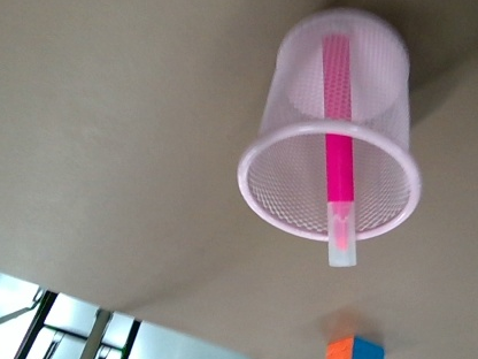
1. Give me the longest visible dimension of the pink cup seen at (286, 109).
12.2 cm
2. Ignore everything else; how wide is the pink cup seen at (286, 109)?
7.5 cm
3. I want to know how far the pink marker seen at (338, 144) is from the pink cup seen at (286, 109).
4.0 cm
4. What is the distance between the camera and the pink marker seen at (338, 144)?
22.9 cm
